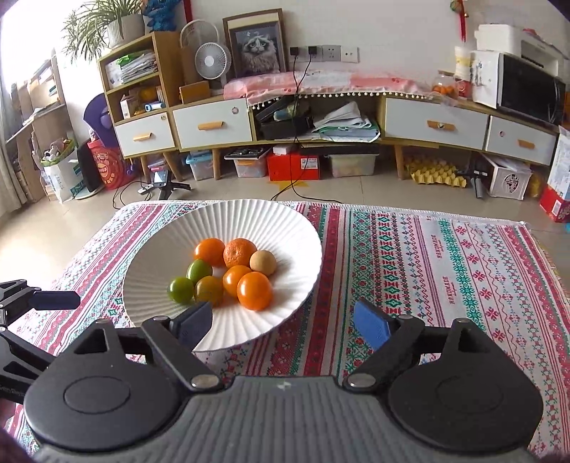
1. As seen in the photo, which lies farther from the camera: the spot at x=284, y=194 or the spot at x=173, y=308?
The spot at x=284, y=194.
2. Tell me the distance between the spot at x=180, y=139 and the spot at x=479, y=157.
138.2cm.
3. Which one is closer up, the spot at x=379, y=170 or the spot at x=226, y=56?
The spot at x=226, y=56.
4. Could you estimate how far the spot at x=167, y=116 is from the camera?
102.6cm.
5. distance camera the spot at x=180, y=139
109.7cm.
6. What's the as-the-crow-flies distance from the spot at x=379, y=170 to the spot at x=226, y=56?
86.7cm.
